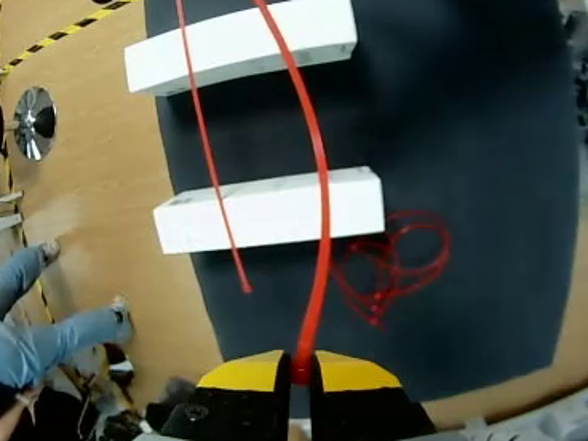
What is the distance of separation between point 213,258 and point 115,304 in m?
1.25

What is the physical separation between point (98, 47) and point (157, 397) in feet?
6.19

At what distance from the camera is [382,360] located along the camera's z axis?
1.856 ft

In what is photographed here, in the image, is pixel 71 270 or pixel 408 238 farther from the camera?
pixel 71 270

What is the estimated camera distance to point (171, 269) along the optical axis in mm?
1438

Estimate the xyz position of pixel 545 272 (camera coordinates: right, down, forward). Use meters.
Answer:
(0.457, 0.100, 0.489)

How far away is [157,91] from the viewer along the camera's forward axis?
40.7cm

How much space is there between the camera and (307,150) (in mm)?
476

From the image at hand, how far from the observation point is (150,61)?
35.0 cm

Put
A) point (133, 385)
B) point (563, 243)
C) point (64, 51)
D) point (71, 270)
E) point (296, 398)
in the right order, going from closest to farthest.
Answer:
point (563, 243), point (296, 398), point (64, 51), point (71, 270), point (133, 385)

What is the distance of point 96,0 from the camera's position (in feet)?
1.91

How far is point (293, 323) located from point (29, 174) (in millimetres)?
1694

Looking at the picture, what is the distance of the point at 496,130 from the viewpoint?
43.7cm

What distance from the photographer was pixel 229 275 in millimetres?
542

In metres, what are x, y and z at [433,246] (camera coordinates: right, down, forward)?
(0.218, 0.043, 0.499)

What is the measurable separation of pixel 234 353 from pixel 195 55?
0.50 metres

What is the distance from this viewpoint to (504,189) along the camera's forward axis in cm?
46.1

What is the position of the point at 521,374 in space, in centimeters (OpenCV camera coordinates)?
(48.7, 34.1, 55.6)

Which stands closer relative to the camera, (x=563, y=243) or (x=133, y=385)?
(x=563, y=243)

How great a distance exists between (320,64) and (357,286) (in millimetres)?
343

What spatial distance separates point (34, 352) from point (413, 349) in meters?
1.20

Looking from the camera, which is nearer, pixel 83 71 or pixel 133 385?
pixel 83 71

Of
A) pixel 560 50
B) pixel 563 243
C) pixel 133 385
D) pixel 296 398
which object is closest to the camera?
pixel 560 50
